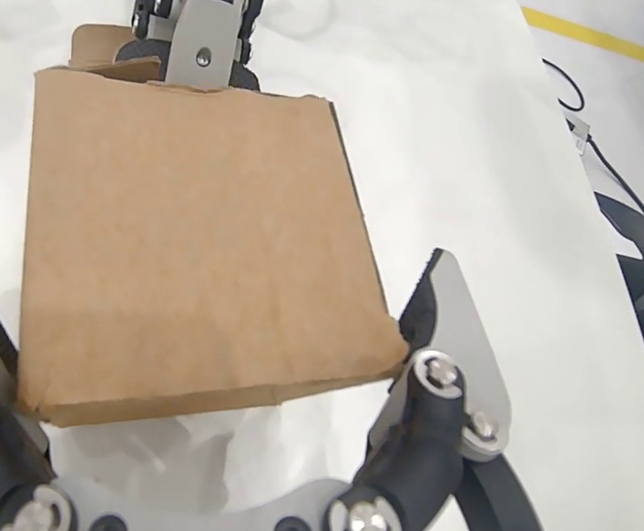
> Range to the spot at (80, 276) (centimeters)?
About 8.0 cm
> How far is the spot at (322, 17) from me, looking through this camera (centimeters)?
About 27.6 cm
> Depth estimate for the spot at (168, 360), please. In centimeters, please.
About 8.3 cm
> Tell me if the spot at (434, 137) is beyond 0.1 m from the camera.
Yes
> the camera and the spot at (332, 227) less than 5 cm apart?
No
